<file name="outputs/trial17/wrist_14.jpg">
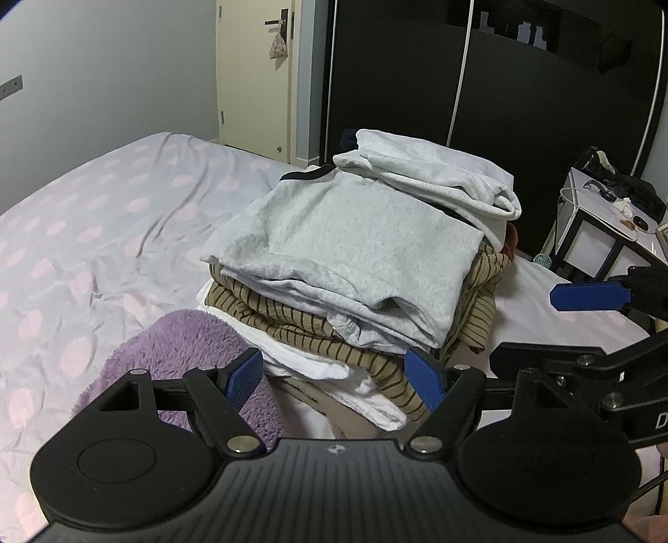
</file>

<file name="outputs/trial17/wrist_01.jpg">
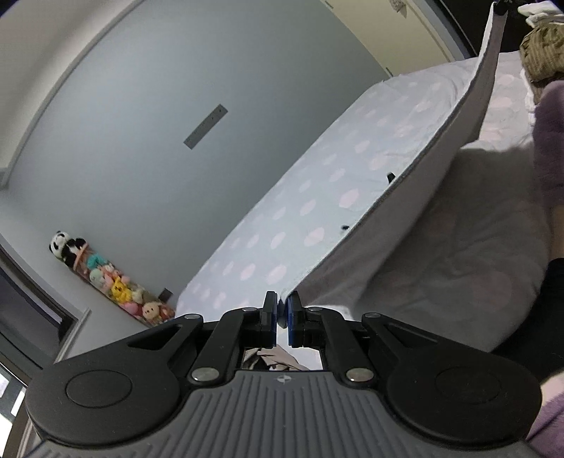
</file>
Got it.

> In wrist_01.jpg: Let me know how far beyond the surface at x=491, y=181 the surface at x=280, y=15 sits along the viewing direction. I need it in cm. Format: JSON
{"value_cm": 127}
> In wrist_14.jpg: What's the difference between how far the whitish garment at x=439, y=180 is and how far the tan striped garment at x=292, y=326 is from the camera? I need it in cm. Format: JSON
{"value_cm": 11}
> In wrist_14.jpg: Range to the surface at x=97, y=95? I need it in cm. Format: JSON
{"value_cm": 115}
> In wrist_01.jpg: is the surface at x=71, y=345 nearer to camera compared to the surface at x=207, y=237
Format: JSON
{"value": true}
